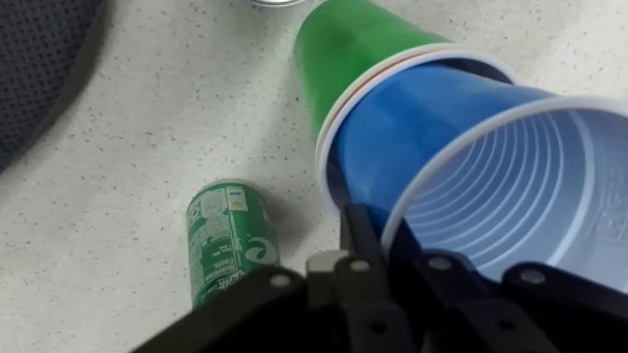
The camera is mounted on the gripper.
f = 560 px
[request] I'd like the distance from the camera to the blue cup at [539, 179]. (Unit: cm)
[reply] Approx. 20.7 centimetres.
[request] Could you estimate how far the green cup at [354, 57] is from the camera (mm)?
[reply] Approx. 234 millimetres.
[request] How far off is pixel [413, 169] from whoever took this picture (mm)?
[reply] Approx. 150 millimetres.
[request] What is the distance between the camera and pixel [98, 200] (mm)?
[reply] Approx. 363 millimetres.
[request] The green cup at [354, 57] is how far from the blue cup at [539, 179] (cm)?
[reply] Approx. 8.5 centimetres.
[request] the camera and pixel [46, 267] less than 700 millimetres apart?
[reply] Yes.
